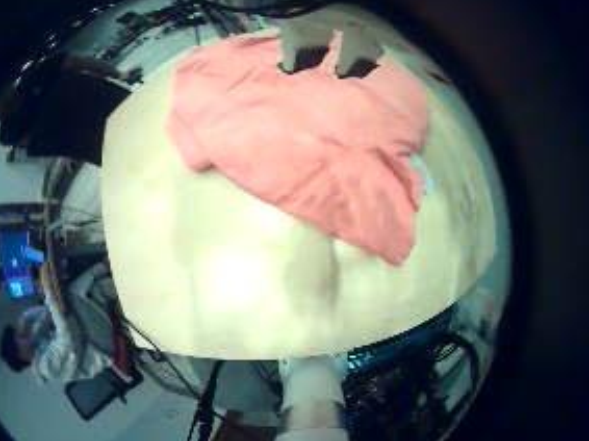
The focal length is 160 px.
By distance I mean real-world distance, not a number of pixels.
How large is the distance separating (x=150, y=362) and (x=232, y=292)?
2008mm

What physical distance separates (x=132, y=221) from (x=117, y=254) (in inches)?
4.03

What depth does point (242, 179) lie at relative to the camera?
0.662 feet

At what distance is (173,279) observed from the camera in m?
0.197

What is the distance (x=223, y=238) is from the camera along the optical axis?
21.1cm

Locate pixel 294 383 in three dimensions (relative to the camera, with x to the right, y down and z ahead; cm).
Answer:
(2.6, 23.6, 16.0)

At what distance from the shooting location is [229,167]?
0.201 m

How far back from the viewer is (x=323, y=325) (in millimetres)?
206

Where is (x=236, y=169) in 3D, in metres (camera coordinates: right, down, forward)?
(-0.074, -0.072, 0.203)

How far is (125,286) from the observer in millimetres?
184

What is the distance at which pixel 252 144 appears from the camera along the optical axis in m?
0.214

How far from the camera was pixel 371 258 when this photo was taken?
22.0 cm

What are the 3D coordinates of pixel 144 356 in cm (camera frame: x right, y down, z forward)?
(-146.2, 143.5, 67.9)

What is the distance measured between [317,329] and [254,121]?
32.1cm

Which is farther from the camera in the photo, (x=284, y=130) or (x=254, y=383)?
(x=254, y=383)

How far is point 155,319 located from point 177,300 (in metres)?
0.094

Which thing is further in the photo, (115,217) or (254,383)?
(254,383)

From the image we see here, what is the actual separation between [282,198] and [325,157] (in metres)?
0.093

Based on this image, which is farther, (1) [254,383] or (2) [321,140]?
(1) [254,383]

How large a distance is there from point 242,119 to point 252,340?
0.345 meters

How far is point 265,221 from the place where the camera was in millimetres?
217
